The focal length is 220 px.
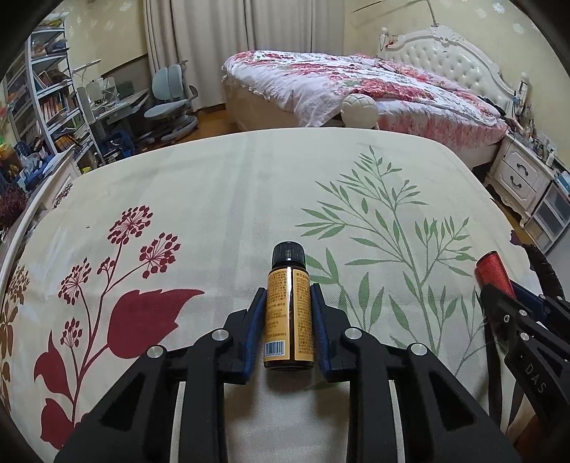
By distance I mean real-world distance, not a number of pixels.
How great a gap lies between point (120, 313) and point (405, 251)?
21.7 cm

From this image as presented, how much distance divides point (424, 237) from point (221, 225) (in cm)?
16.5

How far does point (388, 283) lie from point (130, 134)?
9.195 ft

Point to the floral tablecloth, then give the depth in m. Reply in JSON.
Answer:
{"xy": [213, 199], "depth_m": 0.191}

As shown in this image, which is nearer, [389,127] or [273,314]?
[273,314]

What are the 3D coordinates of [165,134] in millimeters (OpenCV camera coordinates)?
(-1240, -1079, 1802)

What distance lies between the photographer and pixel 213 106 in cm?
221.8

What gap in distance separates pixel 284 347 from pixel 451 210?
0.206 meters

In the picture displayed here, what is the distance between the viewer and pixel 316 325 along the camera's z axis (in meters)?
0.088

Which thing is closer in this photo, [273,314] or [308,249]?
[273,314]

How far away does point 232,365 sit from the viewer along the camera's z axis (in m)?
0.064

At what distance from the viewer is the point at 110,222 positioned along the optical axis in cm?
18.3

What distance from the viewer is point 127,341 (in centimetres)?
10.7

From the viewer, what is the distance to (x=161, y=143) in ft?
5.637

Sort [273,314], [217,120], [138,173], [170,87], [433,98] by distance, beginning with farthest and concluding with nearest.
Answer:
[217,120] > [170,87] > [433,98] > [138,173] > [273,314]

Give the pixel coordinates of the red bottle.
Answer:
(493, 272)

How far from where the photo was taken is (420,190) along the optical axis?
19.2 centimetres

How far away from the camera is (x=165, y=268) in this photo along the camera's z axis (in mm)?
144

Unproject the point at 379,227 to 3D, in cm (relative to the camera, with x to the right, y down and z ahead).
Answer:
(7.4, -1.0, 16.2)

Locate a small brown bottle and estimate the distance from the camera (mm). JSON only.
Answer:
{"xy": [288, 316], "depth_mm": 93}
